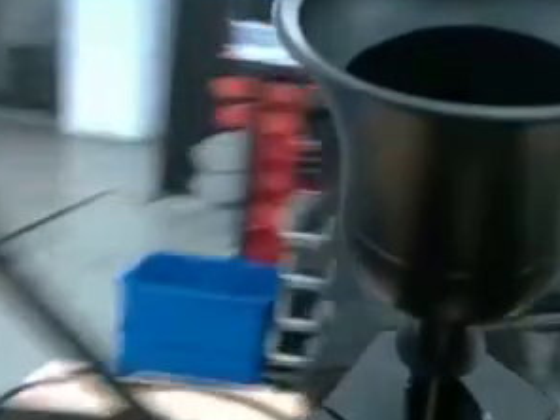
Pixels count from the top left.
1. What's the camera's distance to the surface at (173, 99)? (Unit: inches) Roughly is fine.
129
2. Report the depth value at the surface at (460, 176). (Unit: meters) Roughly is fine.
0.06
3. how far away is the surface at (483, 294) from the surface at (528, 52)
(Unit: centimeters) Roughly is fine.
3
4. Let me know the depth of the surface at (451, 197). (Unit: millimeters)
66
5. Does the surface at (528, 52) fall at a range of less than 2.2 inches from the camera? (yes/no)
No
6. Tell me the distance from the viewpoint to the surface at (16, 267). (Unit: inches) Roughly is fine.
22
